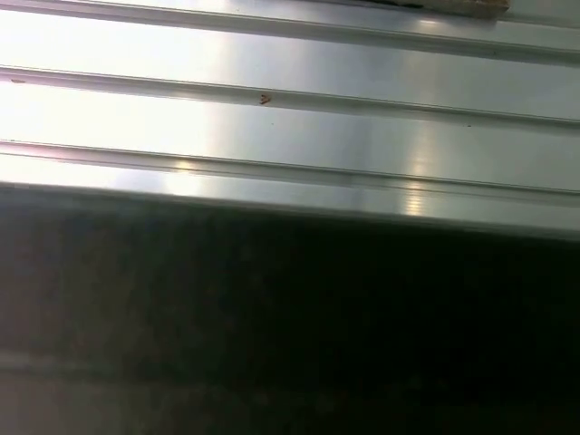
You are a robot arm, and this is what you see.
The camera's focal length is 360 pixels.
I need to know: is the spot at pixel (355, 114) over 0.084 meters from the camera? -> yes
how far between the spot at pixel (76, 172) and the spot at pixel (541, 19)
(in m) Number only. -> 0.274
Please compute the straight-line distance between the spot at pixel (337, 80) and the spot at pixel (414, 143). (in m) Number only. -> 0.055
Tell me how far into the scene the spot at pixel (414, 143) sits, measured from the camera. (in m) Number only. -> 0.199
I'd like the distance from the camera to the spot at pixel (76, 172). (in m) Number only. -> 0.191
